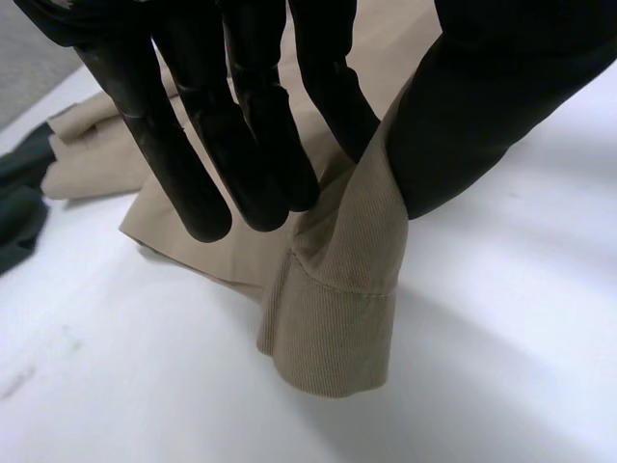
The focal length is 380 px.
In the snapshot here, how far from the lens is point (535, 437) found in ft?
0.48

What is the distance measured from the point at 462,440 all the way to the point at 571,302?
0.256ft

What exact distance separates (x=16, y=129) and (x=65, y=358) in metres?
0.54

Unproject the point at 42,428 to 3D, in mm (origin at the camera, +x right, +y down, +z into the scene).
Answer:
(-164, 119, 231)

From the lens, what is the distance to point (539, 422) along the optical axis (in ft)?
0.49

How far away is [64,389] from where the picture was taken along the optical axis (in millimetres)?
242

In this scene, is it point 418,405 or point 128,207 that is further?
point 128,207

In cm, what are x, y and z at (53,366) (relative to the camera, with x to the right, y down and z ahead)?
(-17.6, 9.0, 25.7)

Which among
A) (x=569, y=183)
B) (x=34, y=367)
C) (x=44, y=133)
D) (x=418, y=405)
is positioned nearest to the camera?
(x=418, y=405)

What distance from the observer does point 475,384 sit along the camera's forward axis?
0.16 meters

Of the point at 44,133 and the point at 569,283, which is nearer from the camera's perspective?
the point at 569,283

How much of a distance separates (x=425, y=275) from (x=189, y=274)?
15.7 cm

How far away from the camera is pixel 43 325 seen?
0.28m

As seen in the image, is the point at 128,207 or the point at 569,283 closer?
the point at 569,283

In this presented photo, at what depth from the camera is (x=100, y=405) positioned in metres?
0.23

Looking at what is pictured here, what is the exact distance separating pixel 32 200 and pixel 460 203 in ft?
1.29

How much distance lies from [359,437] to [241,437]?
0.193 ft

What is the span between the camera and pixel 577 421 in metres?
0.14

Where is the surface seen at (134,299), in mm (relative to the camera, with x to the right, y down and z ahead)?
(-123, 46, 266)

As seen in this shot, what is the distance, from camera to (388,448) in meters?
0.16

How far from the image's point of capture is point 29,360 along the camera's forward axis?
27.0 centimetres

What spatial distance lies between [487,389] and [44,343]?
0.29 metres

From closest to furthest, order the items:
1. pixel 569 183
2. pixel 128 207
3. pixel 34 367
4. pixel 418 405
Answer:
pixel 418 405 < pixel 569 183 < pixel 34 367 < pixel 128 207
